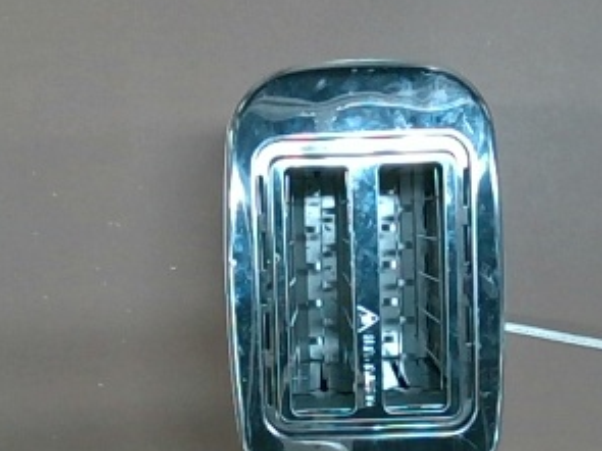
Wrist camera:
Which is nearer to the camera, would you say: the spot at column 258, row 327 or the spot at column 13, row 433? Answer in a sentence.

The spot at column 258, row 327 is the nearer one.

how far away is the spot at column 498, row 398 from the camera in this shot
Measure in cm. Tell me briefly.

About 44.1 centimeters from the camera.

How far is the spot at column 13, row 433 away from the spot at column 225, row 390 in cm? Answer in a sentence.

It comes to 17.4 centimeters.

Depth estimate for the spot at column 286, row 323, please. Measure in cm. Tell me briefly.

Close to 43.9 centimeters.

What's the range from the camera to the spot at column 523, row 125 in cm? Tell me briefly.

61.3 centimeters or so.

